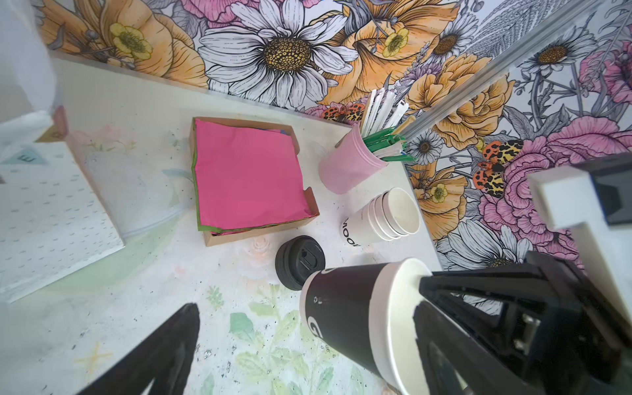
Best lateral move for the gripper to line up with the black lid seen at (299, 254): left.
Vertical direction of the black lid from the pink napkin seen at (249, 176) in the frame: down
Keeping the gripper fixed, to line up with it the box seen at (211, 240) would have to be pushed in this view to the right.
Considering only the image's vertical axis, the way the box seen at (211, 240) lies from the pink napkin seen at (249, 176) is down.
On the horizontal axis of the image, the gripper is positioned relative to the pink napkin seen at (249, 176) on the right.
